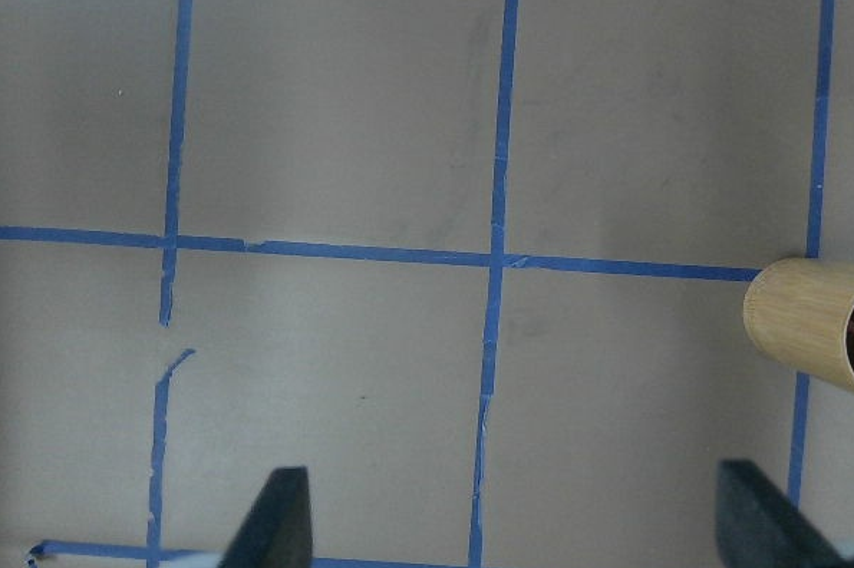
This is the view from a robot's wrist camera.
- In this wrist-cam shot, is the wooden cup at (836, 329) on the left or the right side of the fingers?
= right
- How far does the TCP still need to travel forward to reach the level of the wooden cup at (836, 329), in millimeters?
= 220
